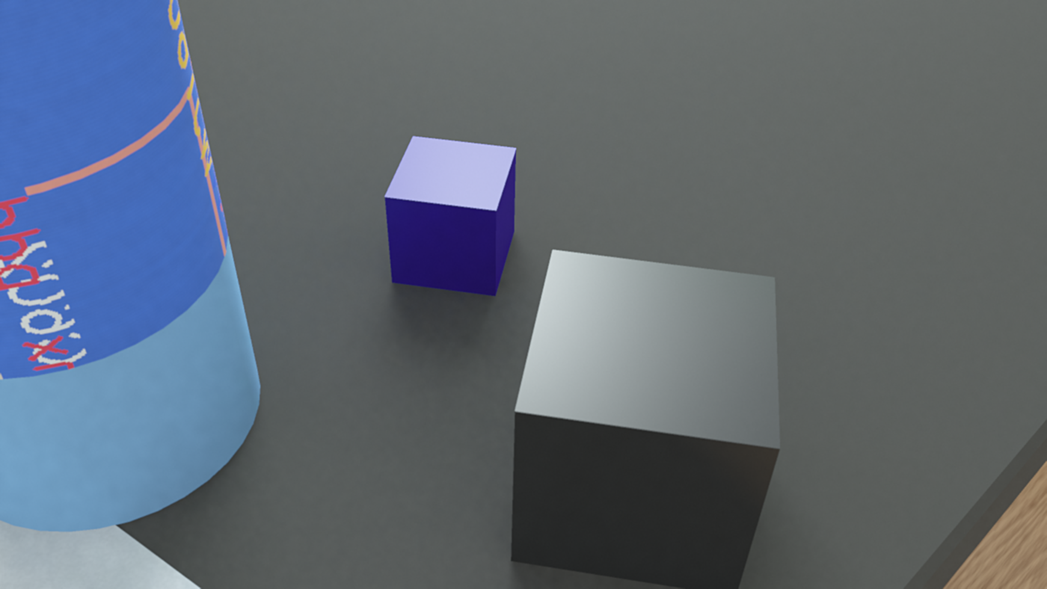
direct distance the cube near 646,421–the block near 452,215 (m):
0.084
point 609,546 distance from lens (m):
0.172
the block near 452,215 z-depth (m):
0.220
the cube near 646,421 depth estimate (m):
0.153
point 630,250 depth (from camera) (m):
0.248
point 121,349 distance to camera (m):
0.161
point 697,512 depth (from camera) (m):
0.162
